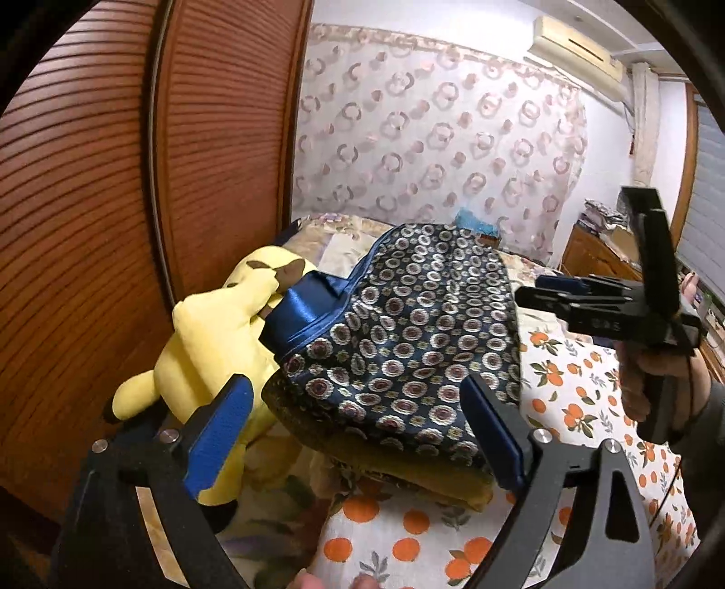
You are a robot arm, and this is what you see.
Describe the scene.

This is an indoor room seen past the dark jaws of a gripper, with a dark, medallion-patterned cloth item in front on a bed-like surface. A yellow plush toy lies to its left beside reddish-brown wooden panels, and a hand holds a black device on the right. A patterned curtain and a wall-mounted air conditioner are in the background.

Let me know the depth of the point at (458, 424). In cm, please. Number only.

14.1

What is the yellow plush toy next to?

It is next to the dark patterned cloth item with blue trim.

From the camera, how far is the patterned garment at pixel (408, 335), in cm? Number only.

21.5

